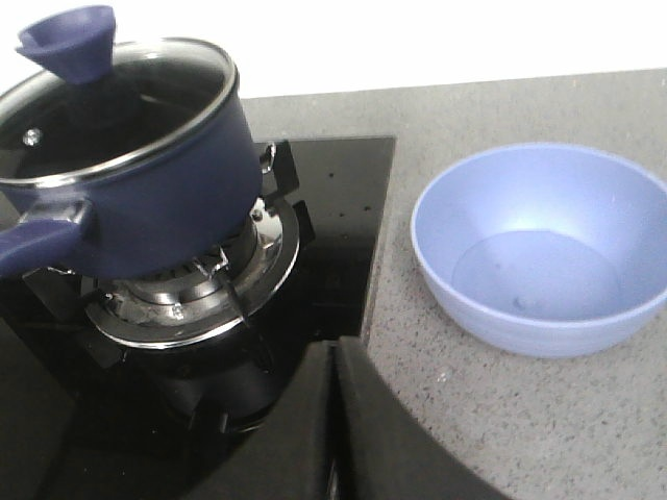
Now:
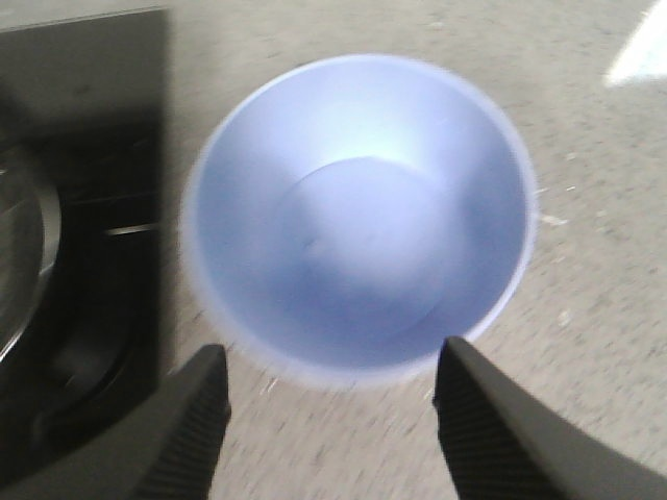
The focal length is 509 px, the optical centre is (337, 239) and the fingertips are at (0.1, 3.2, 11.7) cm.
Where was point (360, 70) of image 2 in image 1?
[546, 157]
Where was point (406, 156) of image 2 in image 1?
[578, 230]
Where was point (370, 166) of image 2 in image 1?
[546, 236]
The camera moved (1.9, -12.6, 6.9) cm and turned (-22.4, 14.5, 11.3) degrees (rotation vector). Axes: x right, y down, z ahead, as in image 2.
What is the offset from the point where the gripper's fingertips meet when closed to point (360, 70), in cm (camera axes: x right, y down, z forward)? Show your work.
Same point in image 1: (546, 157)
Lens distortion: small
Without the rotation = (546, 157) rotated by (22.4, -14.5, -11.3) degrees = (386, -92)
Shift in y = -92 - 70 = -162 px
Pixels from centre = -92 - 239 = -331 px
Depth = (focal length * move down - pixels from centre * move ahead) / shift = (509 * (-12.6) - (-331) * 6.9) / (-162) = (-6413.4 - (-2283.9)) / (-162) = -4129.5 / (-162) = 25.5 cm
Right of the camera = (x - centre x) * depth / focal length = (360 - 337) * 25.5 / 509 = 1.2 cm
Down from the camera = (y - centre y) * depth / focal length = (70 - 239) * 25.5 / 509 = -8.5 cm
Offset = (right, down, depth) - fingertips = (1.2, -8.5, 25.5) - (0.1, 3.2, 11.7) = (1.1, -11.7, 13.8) cm
Would the fingertips close on that exact spot? no
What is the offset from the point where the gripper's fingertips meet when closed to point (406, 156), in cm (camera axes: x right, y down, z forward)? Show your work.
Same point in image 1: (578, 230)
Lens distortion: small
Without the rotation = (578, 230) rotated by (22.4, -14.5, -11.3) degrees = (423, -9)
Shift in y = -9 - 156 = -165 px
Pixels from centre = -9 - 239 = -248 px
Depth = (focal length * move down - pixels from centre * move ahead) / shift = (509 * (-12.6) - (-248) * 6.9) / (-165) = (-6413.4 - (-1711.2)) / (-165) = -4702.2 / (-165) = 28.5 cm
Right of the camera = (x - centre x) * depth / focal length = (406 - 337) * 28.5 / 509 = 3.9 cm
Down from the camera = (y - centre y) * depth / focal length = (156 - 239) * 28.5 / 509 = -4.6 cm
Offset = (right, down, depth) - fingertips = (3.9, -4.6, 28.5) - (0.1, 3.2, 11.7) = (3.8, -7.8, 16.8) cm
Would the fingertips close on that exact spot? no
